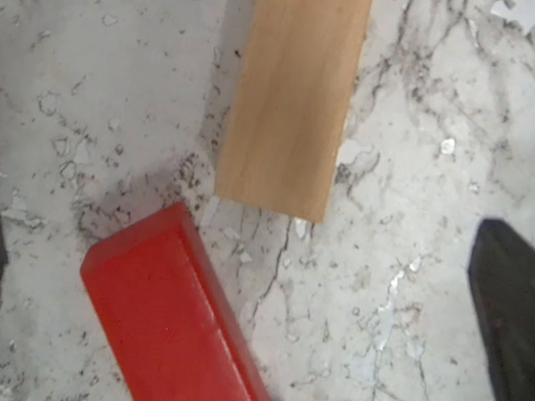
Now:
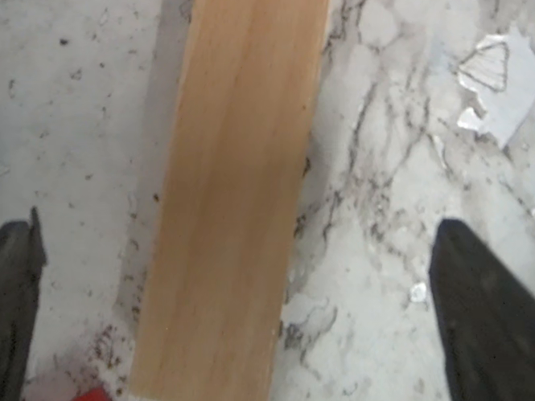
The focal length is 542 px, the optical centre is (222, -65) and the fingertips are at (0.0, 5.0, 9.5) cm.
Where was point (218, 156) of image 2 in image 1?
[298, 12]
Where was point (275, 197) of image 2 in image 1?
[342, 48]
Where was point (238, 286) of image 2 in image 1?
[306, 120]
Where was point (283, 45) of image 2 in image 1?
out of view
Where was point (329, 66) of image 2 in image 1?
out of view
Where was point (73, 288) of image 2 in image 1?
[164, 121]
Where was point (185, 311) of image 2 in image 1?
[263, 133]
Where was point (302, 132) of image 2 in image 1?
[365, 4]
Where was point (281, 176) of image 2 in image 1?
[347, 32]
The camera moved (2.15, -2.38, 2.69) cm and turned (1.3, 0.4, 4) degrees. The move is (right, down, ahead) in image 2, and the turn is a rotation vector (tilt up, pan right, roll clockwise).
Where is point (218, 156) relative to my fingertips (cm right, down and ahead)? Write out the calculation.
Same point in image 1: (298, 12)
Lens distortion: small
Corrected for the turn = (298, 12) rotated by (-1.3, -0.4, -4) degrees = (300, 19)
Disparity in y = 19 - 156 = -137 px
Pixels from centre = 19 - (-65) = 84 px
Depth = (focal length * move down - pixels from centre * move ahead) / disparity = (542 * (-2.38) - 84 * 2.69) / (-137) = (-1289.96 - 225.96) / (-137) = -1515.92 / (-137) = 11.1 cm
Right of the camera: about -0.1 cm
Down from the camera: about 4.2 cm
Offset = (right, down, depth) - fingertips = (-0.1, 4.2, 11.1) - (0.0, 5.0, 9.5) = (-0.1, -0.8, 1.6) cm
Between the fingers? no
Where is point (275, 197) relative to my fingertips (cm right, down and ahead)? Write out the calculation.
Same point in image 1: (342, 48)
Lens distortion: small
Corrected for the turn = (342, 48) rotated by (-1.3, -0.4, -4) degrees = (347, 52)
Disparity in y = 52 - 197 = -145 px
Pixels from centre = 52 - (-65) = 117 px
Depth = (focal length * move down - pixels from centre * move ahead) / disparity = (542 * (-2.38) - 117 * 2.69) / (-145) = (-1289.96 - 314.73) / (-145) = -1604.69 / (-145) = 11.1 cm
Right of the camera: about 1.1 cm
Down from the camera: about 5.0 cm
Offset = (right, down, depth) - fingertips = (1.1, 5.0, 11.1) - (0.0, 5.0, 9.5) = (1.1, 0.0, 1.6) cm
Between the fingers? maybe
